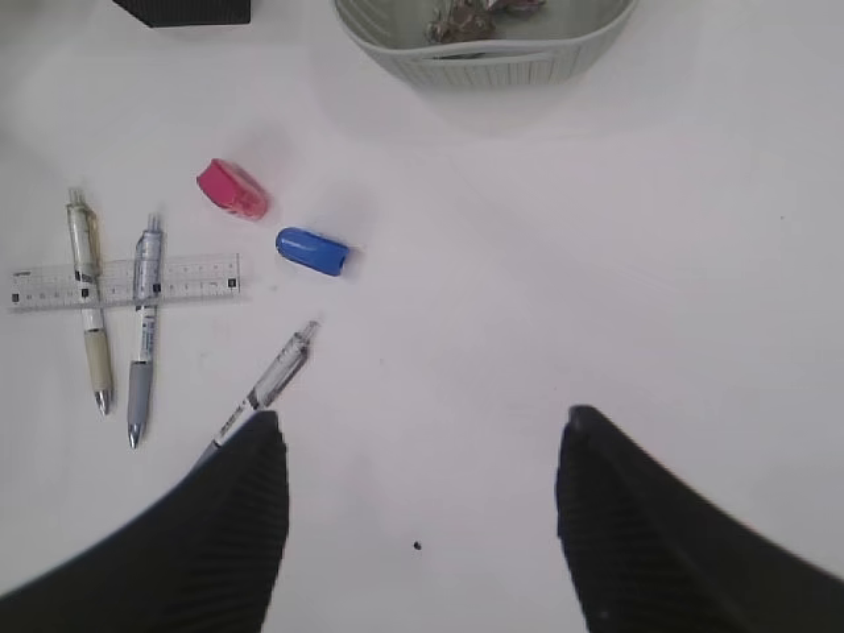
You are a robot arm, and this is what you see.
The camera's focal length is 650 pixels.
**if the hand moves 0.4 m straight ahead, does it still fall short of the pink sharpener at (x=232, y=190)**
No

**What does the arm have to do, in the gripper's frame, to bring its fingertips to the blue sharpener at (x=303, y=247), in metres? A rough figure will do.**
The fingertips will meet the blue sharpener at (x=303, y=247) after a gripper-frame move of 0.06 m to the left, 0.06 m down and 0.25 m forward.

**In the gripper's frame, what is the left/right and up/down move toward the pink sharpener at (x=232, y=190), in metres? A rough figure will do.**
The gripper should go 0.10 m to the left and 0.03 m down.

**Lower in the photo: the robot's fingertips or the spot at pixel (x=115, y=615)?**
In the photo, the spot at pixel (x=115, y=615) appears lower than the robot's fingertips.

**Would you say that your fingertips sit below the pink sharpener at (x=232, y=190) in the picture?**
Yes.

